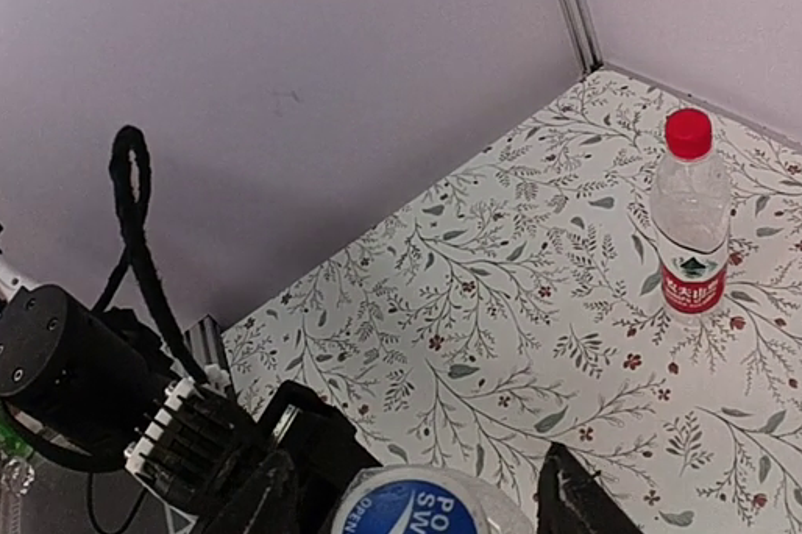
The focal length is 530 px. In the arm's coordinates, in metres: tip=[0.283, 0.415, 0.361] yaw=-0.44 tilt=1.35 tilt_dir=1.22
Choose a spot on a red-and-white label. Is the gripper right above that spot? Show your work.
Red-and-white label: at (693, 274)
Going straight down, the gripper lands at: (416, 473)
Error right in the picture ~ 0.128 m
Error up in the picture ~ 0.210 m
Picture right, in the arm's axes = (cos(yaw), sin(yaw)) = (cos(-0.44), sin(-0.44)) = (0.905, -0.426)
Picture up, in the arm's axes = (-sin(yaw), cos(yaw)) = (0.426, 0.905)
Move = error right * picture right + error up * picture up = 0.128 * (0.905, -0.426) + 0.210 * (0.426, 0.905) = (0.205, 0.136) m
New position = tip + move = (0.283, 0.415) + (0.205, 0.136) = (0.488, 0.551) m
Length of the move = sqrt(0.205**2 + 0.136**2) = 0.246 m
Lined up (within 0.02 m)? 0.246 >= 0.02, so no
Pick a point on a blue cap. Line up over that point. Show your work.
Blue cap: at (409, 522)
Going straight down, the gripper lands at: (416, 473)
Error right in the picture ~ -0.001 m
Error up in the picture ~ -0.010 m
Picture right, in the arm's axes = (cos(yaw), sin(yaw)) = (cos(-0.44), sin(-0.44)) = (0.905, -0.426)
Picture up, in the arm's axes = (-sin(yaw), cos(yaw)) = (0.426, 0.905)
Move = error right * picture right + error up * picture up = -0.001 * (0.905, -0.426) + (-0.010) * (0.426, 0.905) = (-0.005, -0.009) m
New position = tip + move = (0.283, 0.415) + (-0.005, -0.009) = (0.278, 0.406) m
Length of the move = sqrt((-0.005)**2 + (-0.009)**2) = 0.010 m
Lined up already (within 0.02 m)? 0.010 < 0.02, so yes
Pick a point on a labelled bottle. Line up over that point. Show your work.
Labelled bottle: at (690, 194)
Going straight down, the gripper lands at: (416, 473)
Error right in the picture ~ 0.133 m
Error up in the picture ~ 0.218 m
Picture right, in the arm's axes = (cos(yaw), sin(yaw)) = (cos(-0.44), sin(-0.44)) = (0.905, -0.426)
Picture up, in the arm's axes = (-sin(yaw), cos(yaw)) = (0.426, 0.905)
Move = error right * picture right + error up * picture up = 0.133 * (0.905, -0.426) + 0.218 * (0.426, 0.905) = (0.213, 0.141) m
New position = tip + move = (0.283, 0.415) + (0.213, 0.141) = (0.496, 0.556) m
Length of the move = sqrt(0.213**2 + 0.141**2) = 0.255 m
Lined up already (within 0.02 m)? 0.255 >= 0.02, so no
